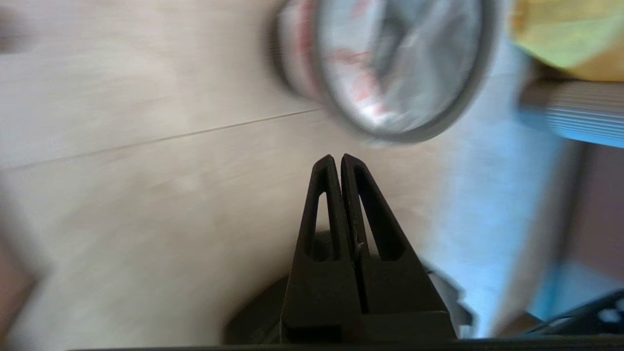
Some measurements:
Query: Let me know the depth of the spot at pixel (x=561, y=208).
[A] 30 inches [B] 44 inches
Result: [B] 44 inches
Query: Let me know the depth of the spot at pixel (x=179, y=266).
[A] 35 inches [B] 24 inches [C] 17 inches
Result: [B] 24 inches
Query: Let me know the depth of the spot at pixel (x=619, y=100).
[A] 26 inches [B] 47 inches [C] 86 inches
Result: [A] 26 inches
Query: Let me know the depth of the spot at pixel (x=67, y=141).
[A] 19 inches [B] 40 inches
Result: [A] 19 inches
Query: Let me know the depth of the spot at pixel (x=44, y=296).
[A] 21 inches [B] 15 inches
Result: [A] 21 inches
Query: Let me know the depth of the spot at pixel (x=191, y=52).
[A] 39 inches [B] 20 inches
Result: [B] 20 inches
Query: How far is the spot at pixel (x=149, y=43) from me, looking through this camera?
[A] 19 inches [B] 10 inches
Result: [A] 19 inches
